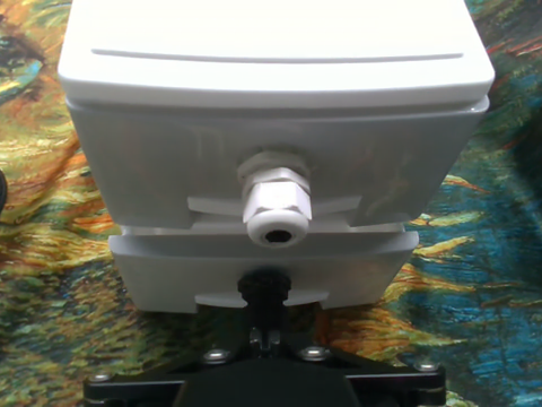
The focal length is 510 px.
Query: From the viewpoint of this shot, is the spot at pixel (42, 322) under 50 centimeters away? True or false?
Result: True.
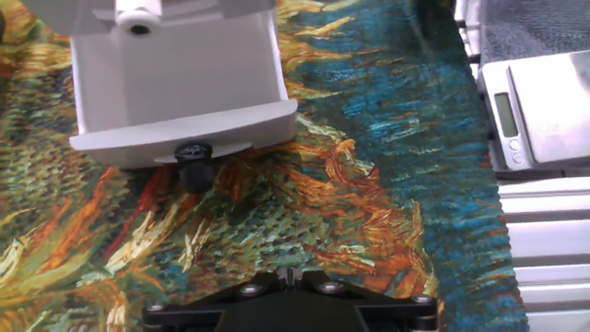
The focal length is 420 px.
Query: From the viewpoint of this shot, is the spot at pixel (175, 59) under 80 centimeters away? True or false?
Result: True.
